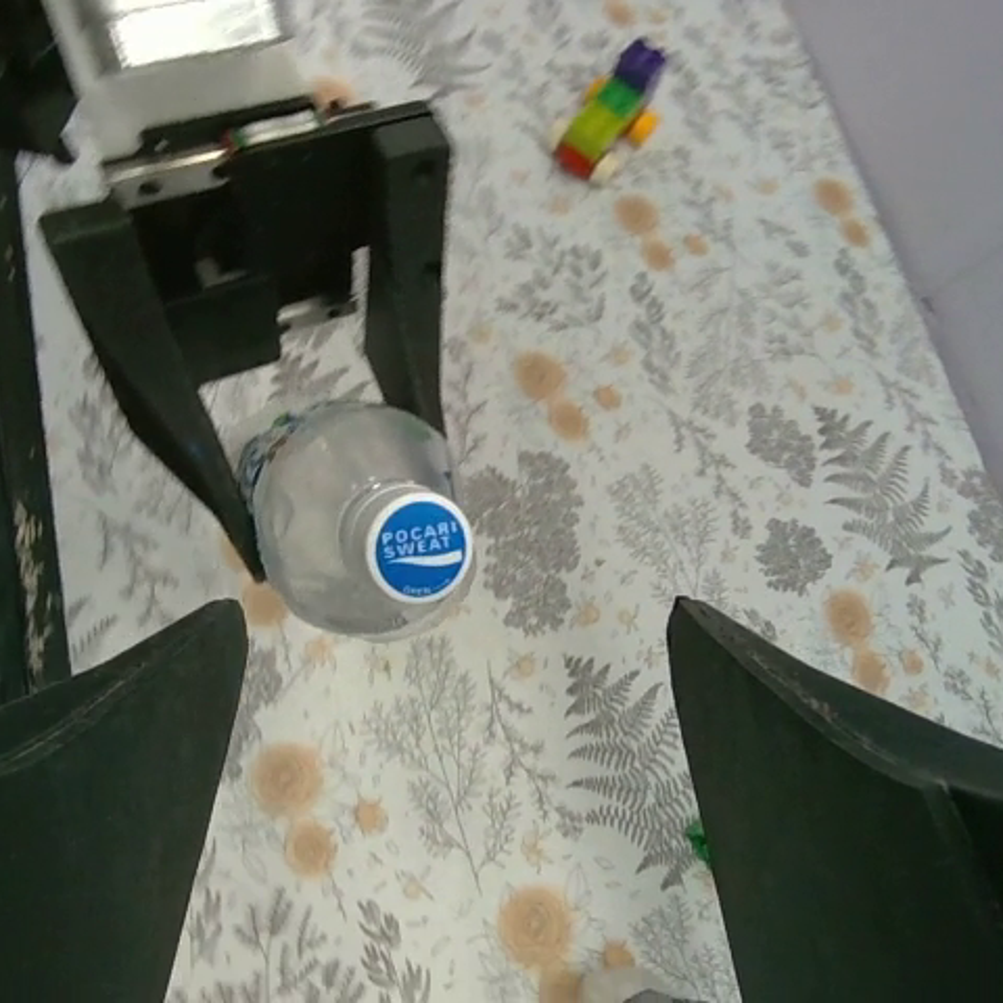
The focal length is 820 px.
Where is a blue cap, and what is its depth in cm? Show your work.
Location: (418, 542)
Edge pixels: (420, 492), (420, 602)
Size in pixels = 602 − 492 = 110 px
Physical size ≈ 2.9 cm
Depth = focal length × physical size ÷ size in pixels = 820 × 2.9 ÷ 110 = 21.6 cm
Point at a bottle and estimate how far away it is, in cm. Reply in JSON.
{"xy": [364, 531], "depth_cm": 20.9}
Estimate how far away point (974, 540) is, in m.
0.65
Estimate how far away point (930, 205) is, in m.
0.70
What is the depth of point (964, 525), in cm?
65.0
